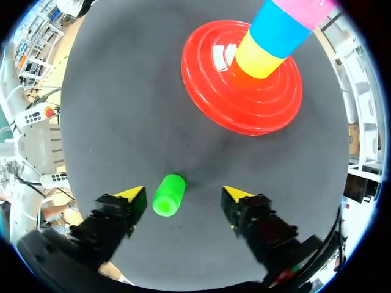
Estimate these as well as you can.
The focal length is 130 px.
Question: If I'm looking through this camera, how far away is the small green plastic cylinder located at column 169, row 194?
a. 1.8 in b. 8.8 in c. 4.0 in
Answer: c. 4.0 in

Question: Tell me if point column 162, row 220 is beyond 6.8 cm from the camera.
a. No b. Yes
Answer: b. Yes

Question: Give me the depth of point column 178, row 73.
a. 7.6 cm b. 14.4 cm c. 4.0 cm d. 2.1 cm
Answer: b. 14.4 cm

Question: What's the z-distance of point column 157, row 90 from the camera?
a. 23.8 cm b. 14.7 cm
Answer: b. 14.7 cm

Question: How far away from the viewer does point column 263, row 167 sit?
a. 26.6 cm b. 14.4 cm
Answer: b. 14.4 cm

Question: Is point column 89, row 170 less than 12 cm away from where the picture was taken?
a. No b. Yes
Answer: a. No

